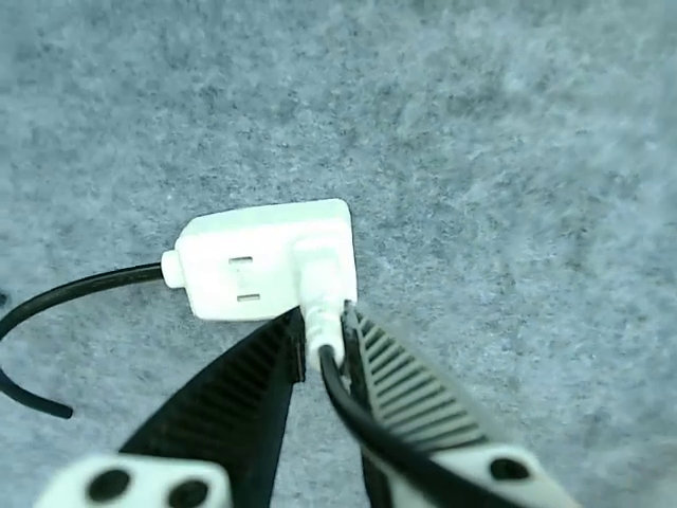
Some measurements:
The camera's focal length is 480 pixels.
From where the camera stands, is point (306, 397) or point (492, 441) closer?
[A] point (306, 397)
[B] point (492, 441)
[B]
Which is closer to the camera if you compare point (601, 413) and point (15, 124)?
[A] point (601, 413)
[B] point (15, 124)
[B]
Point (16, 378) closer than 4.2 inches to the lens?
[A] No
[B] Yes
[A]
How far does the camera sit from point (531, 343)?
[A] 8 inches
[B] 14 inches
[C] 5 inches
[C]
